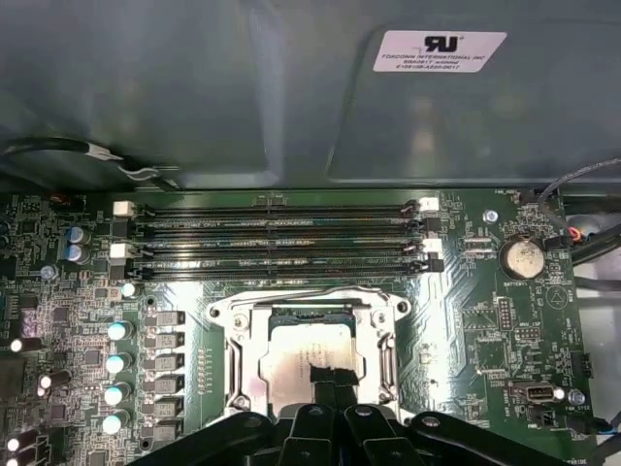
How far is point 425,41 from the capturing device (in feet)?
0.31

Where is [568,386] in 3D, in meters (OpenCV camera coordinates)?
(0.135, 0.077, 0.197)

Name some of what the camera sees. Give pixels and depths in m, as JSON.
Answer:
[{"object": "metal-framed socket", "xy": [233, 335], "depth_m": 0.188}, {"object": "cpu", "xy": [295, 354], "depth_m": 0.184}, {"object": "coin battery", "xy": [521, 256], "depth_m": 0.201}]

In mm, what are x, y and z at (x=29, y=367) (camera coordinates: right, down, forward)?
(-135, 62, 183)

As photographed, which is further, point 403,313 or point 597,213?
point 597,213

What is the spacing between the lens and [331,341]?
187 mm

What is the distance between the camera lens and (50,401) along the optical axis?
0.18m

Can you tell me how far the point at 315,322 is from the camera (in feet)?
0.62

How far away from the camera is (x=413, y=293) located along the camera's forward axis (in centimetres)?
20.1

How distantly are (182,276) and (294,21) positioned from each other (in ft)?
0.46

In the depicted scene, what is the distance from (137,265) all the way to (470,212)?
17.5cm

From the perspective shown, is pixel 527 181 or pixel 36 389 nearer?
pixel 36 389

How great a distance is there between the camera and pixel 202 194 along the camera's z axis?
203 millimetres

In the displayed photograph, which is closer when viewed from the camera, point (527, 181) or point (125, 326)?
point (125, 326)

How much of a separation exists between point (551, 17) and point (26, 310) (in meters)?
0.24

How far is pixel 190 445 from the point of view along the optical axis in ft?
0.31

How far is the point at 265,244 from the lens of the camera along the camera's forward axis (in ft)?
0.65

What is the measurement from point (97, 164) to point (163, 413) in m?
0.12
